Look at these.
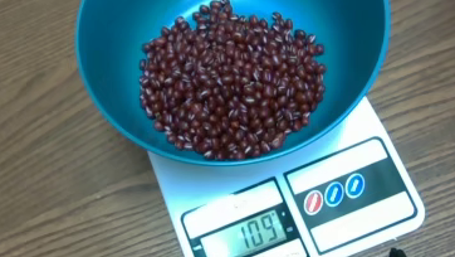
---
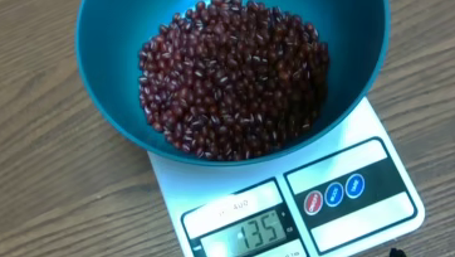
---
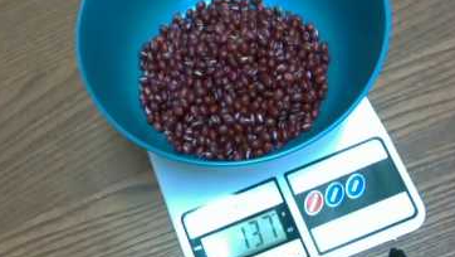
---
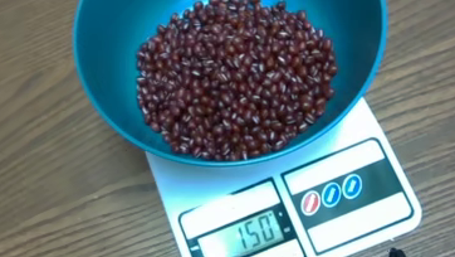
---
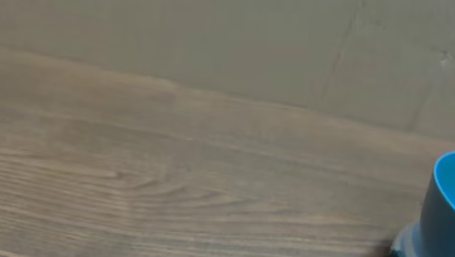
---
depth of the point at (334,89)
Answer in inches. 24.8 inches
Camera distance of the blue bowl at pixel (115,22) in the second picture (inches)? 10.2 inches
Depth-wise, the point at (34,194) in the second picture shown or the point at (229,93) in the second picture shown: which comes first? the point at (229,93) in the second picture shown
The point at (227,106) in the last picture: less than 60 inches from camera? yes
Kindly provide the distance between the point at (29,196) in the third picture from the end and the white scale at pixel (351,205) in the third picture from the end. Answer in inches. 9.1 inches
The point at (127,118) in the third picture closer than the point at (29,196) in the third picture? yes
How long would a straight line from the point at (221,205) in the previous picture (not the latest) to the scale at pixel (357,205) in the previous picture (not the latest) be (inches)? 3.4 inches
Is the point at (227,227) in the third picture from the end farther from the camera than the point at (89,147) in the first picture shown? no
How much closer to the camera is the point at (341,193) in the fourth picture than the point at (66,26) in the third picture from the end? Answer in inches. 3.1 inches
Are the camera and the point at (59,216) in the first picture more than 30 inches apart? no
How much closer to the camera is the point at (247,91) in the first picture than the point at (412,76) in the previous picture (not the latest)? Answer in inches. 2.4 inches
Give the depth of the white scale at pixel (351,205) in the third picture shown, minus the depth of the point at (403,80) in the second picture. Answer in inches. -1.8 inches
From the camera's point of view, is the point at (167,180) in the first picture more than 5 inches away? yes
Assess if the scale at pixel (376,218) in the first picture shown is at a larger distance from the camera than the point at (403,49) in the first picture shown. no
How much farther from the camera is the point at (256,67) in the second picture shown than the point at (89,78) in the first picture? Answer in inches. 1.7 inches
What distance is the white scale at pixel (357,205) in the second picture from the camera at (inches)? 10.5 inches
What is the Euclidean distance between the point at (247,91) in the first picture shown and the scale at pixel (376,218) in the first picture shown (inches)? 4.5 inches
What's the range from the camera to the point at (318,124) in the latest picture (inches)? 23.6 inches
